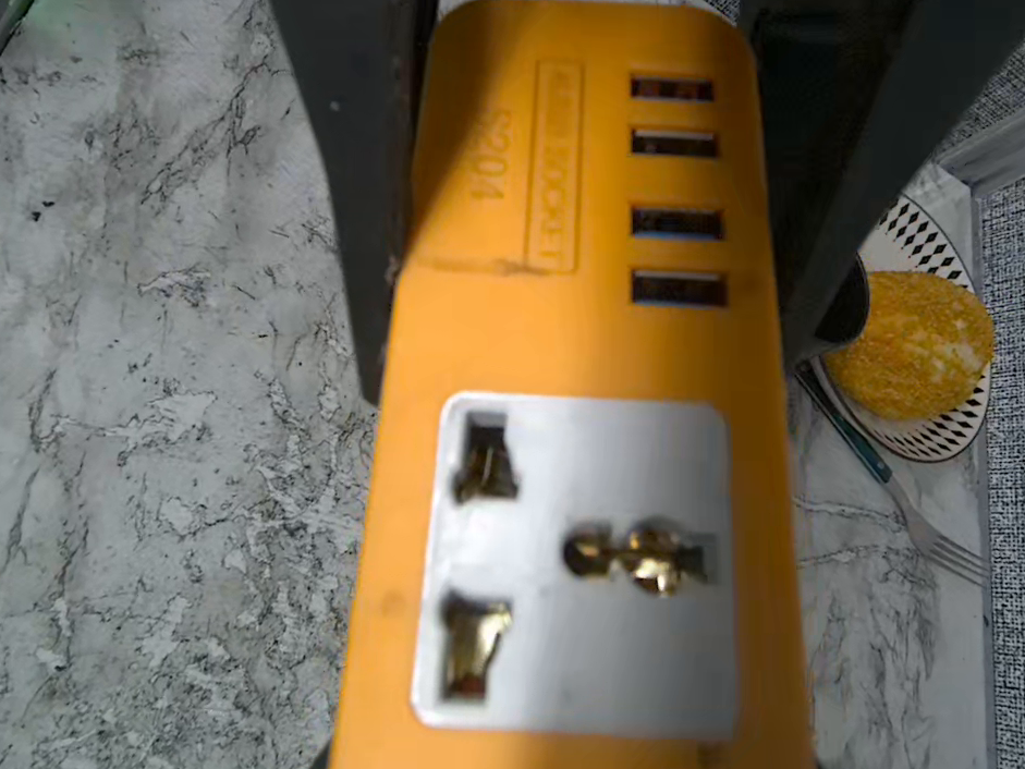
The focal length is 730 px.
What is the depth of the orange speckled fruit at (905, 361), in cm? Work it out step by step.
True size: about 10.3 cm
Edge pixels: (877, 415), (949, 281)
Apparent size = sqrt((949 - 877)^2 + (415 - 281)^2) = 152 px
Depth = focal length * true size / apparent size = 730 * 10.3 / 152 = 49.5 cm
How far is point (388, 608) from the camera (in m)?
0.070
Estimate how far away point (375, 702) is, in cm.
6.7
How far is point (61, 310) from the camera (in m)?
0.321
